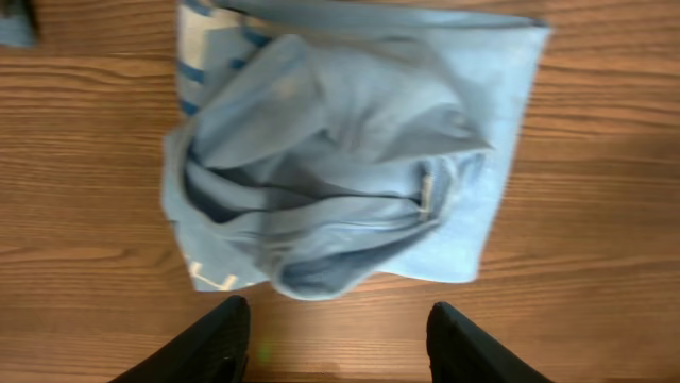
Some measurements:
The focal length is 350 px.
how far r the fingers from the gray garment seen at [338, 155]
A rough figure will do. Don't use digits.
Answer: thirteen centimetres
